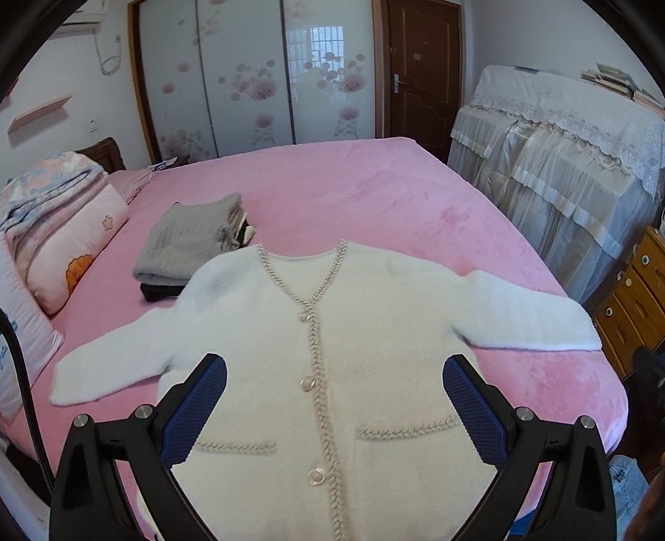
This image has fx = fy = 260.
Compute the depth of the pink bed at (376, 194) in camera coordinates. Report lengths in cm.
~80.3 cm

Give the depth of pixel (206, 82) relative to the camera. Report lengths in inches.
~64.5 in

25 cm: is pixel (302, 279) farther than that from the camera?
yes

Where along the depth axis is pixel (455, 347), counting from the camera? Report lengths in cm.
~35.2 cm

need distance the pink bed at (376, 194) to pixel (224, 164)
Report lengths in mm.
~876 mm

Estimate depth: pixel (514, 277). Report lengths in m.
~0.479 m

